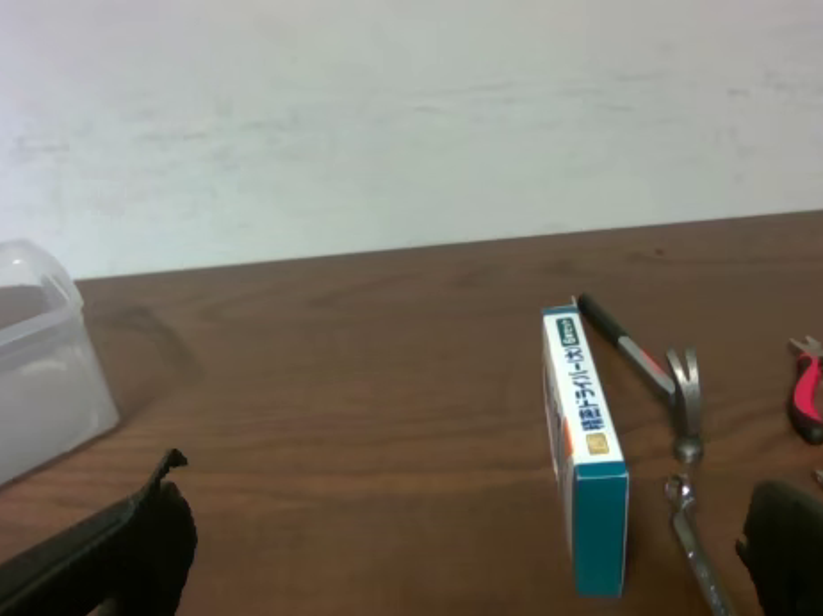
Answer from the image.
- State the lateral offset of the box at (588, 463) with respect to the gripper tips. [cm]
- 4.9 cm right
- How far am I from the container at (2, 390), measured at the fingertips, in cm?
- 36.0 cm
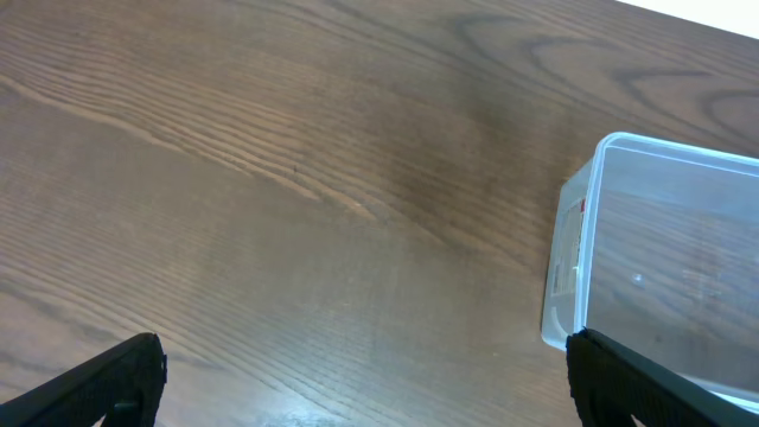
- State the lateral offset of the container at (652, 280) with respect to the gripper tips. [cm]
- 26.4 cm right
